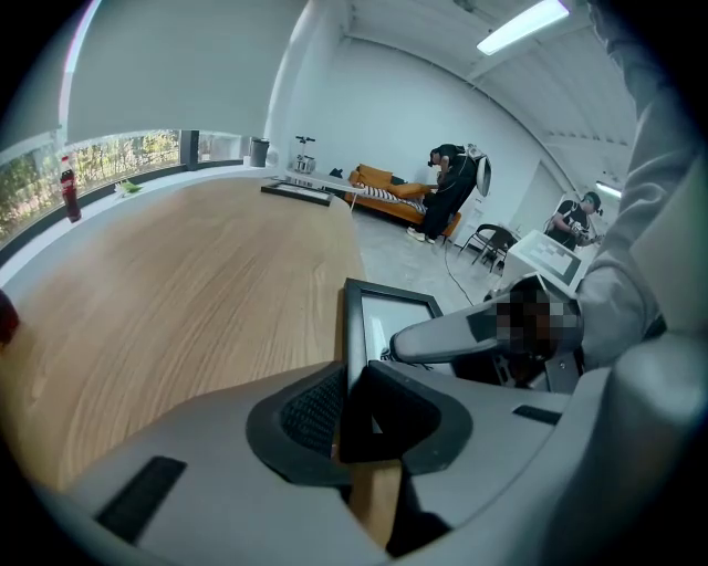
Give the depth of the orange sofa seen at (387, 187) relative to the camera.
2.5 metres.
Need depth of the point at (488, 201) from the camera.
2.5 metres.
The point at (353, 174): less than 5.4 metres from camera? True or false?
True.
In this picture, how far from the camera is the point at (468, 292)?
1.6 metres.
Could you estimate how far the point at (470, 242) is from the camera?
3.0 metres.
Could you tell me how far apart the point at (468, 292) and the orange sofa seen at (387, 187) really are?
2.0 metres.
